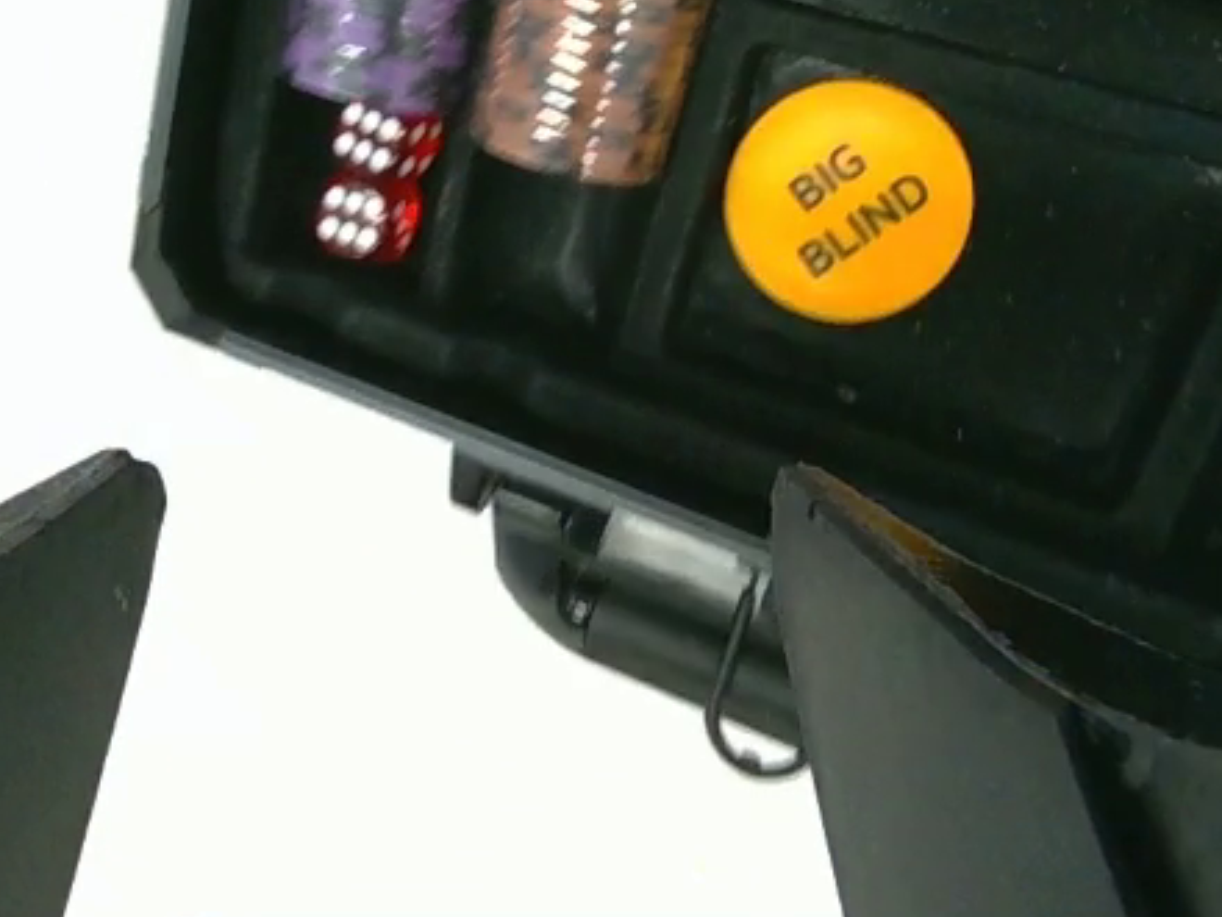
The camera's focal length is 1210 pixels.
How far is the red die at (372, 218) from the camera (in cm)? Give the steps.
Real span ≈ 2.2 cm
Opposite edges: (319, 212), (418, 224)
Span in the image = √((418 − 319)² + (224 − 212)²) = 100 px
Distance = focal length × real span / span in the image = 1210 × 2.2 / 100 = 26.6 cm
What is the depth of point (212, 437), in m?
0.331
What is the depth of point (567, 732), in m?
0.312
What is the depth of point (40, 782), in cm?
11.5
